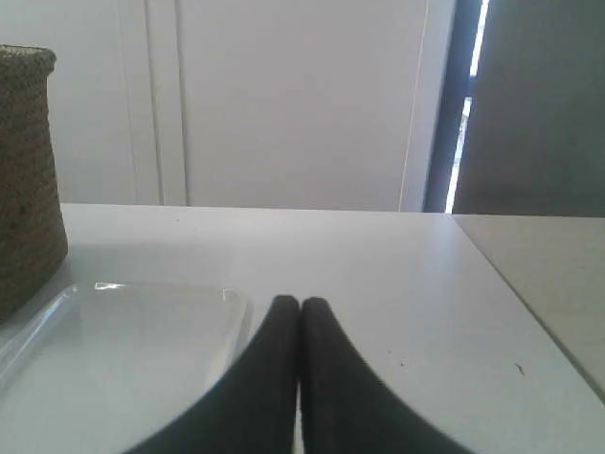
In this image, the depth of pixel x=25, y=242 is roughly 44.9 cm.
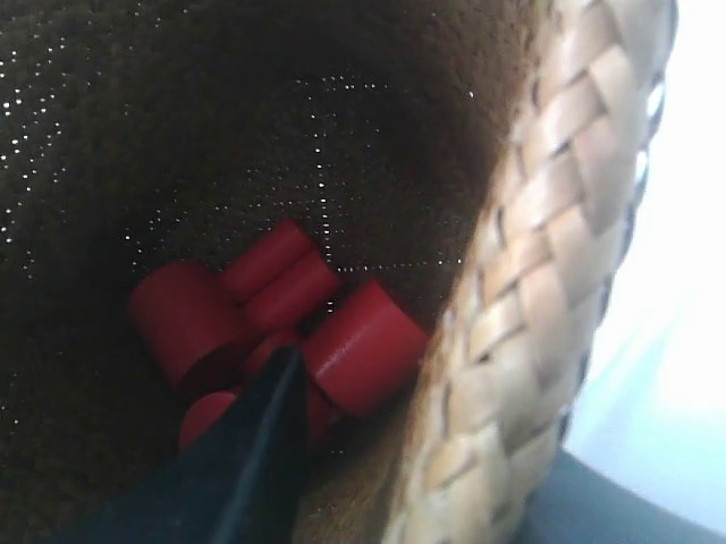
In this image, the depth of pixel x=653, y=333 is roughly 34.5 cm.
